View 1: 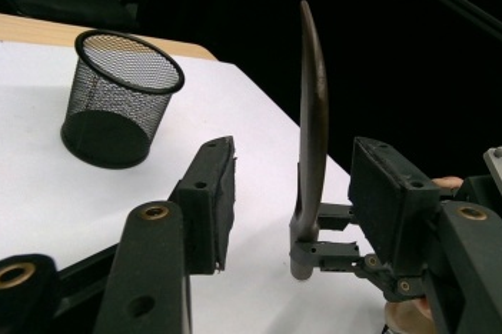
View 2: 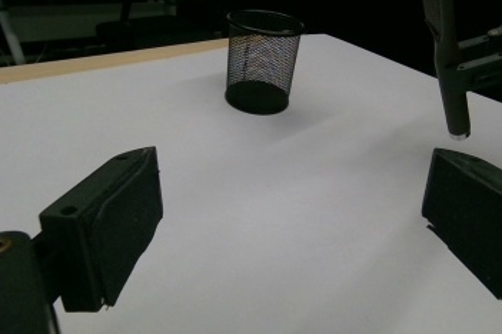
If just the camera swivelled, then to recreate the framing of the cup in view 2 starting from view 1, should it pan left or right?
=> left
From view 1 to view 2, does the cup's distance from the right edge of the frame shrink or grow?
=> shrink
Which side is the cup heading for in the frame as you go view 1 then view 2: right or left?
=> right
